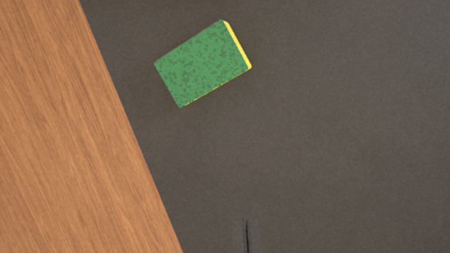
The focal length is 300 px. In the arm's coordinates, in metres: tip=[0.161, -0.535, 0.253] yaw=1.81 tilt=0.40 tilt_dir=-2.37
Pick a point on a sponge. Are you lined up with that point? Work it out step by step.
Sponge: at (202, 63)
Where the gripper would land: (272, 117)
Error right in the image ≈ -0.075 m
Error up in the image ≈ 0.060 m
Image right, in the arm's axes = (cos(yaw), sin(yaw)) = (cos(1.81), sin(1.81)) = (-0.237, 0.972)
Image up, in the arm's axes = (-sin(yaw), cos(yaw)) = (-0.972, -0.237)
Move = error right * image right + error up * image up = -0.075 * (-0.237, 0.972) + 0.060 * (-0.972, -0.237) = (-0.041, -0.087) m
Goal = tip + move = (0.161, -0.535) + (-0.041, -0.087) = (0.120, -0.622) m
Distance to move = sqrt((-0.041)^2 + (-0.087)^2) = 0.096 m
Lined up (within 0.02 m)? 0.096 >= 0.02, so no
